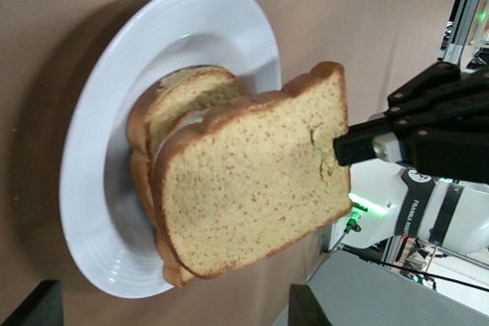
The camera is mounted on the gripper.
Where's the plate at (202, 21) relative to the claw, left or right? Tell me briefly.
Easy: right.

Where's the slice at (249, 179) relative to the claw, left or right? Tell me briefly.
Easy: right.

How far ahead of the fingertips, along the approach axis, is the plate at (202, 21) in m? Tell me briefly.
Around 0.080 metres forward.

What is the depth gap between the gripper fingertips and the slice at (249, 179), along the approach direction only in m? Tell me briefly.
Roughly 0.101 metres ahead of the tips.

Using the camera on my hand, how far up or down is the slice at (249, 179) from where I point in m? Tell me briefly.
Target offset 0.040 metres up.

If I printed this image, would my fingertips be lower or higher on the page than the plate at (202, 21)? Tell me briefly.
The fingertips are lower in the image.

